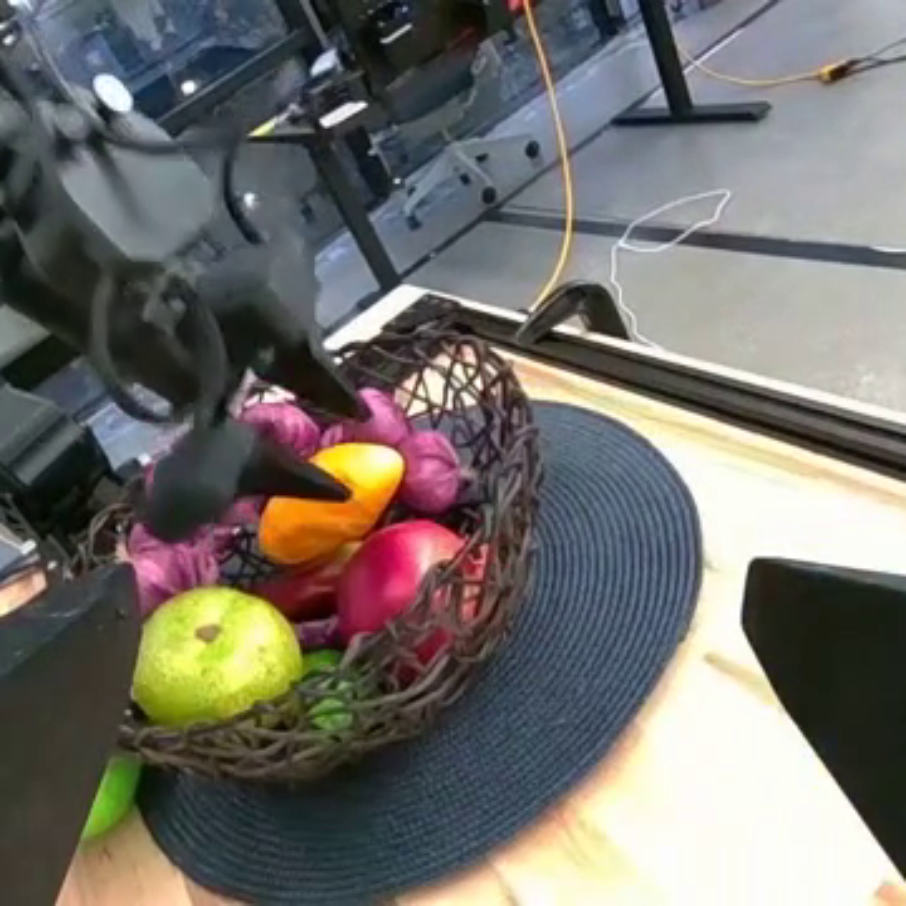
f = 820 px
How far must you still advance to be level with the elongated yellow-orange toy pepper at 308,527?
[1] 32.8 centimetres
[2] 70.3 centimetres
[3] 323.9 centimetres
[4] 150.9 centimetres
1
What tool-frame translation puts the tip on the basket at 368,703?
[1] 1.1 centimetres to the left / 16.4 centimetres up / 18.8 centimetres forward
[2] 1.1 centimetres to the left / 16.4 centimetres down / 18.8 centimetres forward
2
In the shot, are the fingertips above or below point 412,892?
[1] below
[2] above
2
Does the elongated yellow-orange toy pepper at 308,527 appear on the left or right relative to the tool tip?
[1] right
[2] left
2
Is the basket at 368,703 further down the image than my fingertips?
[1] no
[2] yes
2
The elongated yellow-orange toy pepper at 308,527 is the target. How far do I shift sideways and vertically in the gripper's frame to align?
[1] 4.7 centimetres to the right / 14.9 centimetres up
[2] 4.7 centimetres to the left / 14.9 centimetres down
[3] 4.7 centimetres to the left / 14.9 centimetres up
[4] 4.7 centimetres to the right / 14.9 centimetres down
2
